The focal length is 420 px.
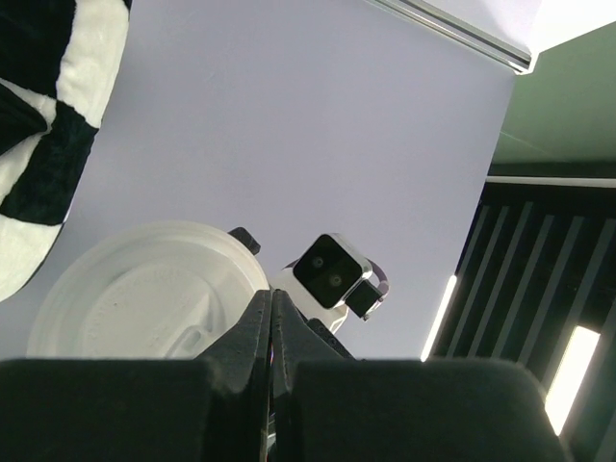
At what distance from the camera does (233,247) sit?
164 mm

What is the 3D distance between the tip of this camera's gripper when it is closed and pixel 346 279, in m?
0.14

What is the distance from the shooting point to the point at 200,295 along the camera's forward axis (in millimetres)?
160

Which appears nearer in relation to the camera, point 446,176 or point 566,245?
point 446,176

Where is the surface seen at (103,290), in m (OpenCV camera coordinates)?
(-0.082, 0.024, 0.159)

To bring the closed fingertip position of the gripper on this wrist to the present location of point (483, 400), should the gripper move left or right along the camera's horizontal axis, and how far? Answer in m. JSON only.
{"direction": "right", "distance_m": 0.027}

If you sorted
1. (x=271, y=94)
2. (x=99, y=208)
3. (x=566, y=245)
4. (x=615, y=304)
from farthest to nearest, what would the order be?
1. (x=566, y=245)
2. (x=615, y=304)
3. (x=271, y=94)
4. (x=99, y=208)

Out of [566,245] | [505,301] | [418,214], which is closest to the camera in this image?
[418,214]

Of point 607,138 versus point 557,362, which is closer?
point 607,138

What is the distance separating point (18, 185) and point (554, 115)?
2.05 metres

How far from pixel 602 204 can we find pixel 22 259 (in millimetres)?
2716

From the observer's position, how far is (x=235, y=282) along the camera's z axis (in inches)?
6.31

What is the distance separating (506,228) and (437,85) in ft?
7.18

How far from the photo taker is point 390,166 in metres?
0.86

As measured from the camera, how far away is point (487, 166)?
92.1 cm

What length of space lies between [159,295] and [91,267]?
1.19 inches

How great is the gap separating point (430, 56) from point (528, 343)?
2.12 metres

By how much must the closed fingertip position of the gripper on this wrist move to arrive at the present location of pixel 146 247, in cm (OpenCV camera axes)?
(-5.3, -1.3, 1.5)

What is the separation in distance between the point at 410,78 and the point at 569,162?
1.84 meters

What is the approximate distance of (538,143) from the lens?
2207mm

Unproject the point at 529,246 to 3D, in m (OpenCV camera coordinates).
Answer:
(1.352, 0.098, 2.622)

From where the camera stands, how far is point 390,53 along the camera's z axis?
2.710ft

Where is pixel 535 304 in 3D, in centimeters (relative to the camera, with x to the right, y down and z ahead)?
(130.9, 42.6, 246.9)

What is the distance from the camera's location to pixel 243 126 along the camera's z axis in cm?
76.4

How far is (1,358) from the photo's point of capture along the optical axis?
693mm

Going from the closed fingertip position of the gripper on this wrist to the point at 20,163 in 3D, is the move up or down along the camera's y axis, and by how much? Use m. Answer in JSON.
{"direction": "up", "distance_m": 0.092}
